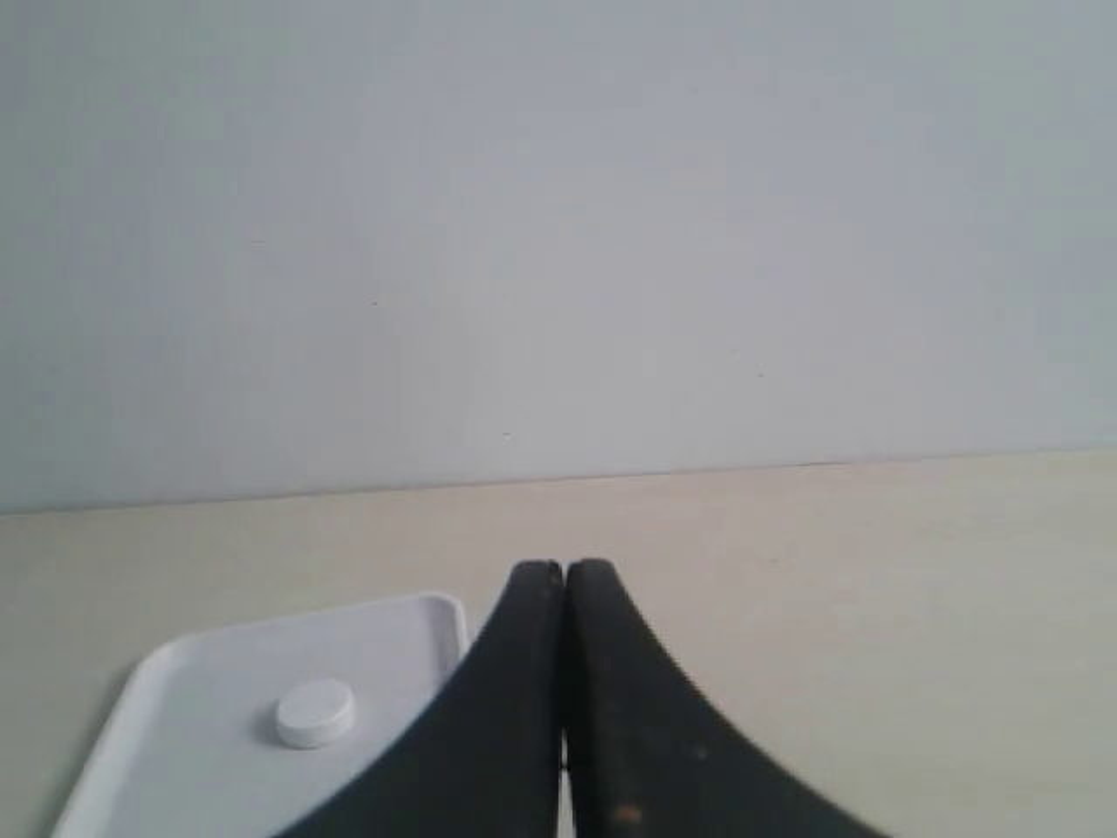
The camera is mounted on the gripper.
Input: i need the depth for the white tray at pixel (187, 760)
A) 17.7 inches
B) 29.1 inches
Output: A
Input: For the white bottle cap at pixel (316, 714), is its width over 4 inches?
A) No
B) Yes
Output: A
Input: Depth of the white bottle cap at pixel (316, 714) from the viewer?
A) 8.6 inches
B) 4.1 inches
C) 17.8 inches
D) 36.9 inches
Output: C
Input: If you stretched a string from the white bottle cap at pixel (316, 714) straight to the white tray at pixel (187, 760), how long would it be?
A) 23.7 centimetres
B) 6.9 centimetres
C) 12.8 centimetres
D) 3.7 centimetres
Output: B
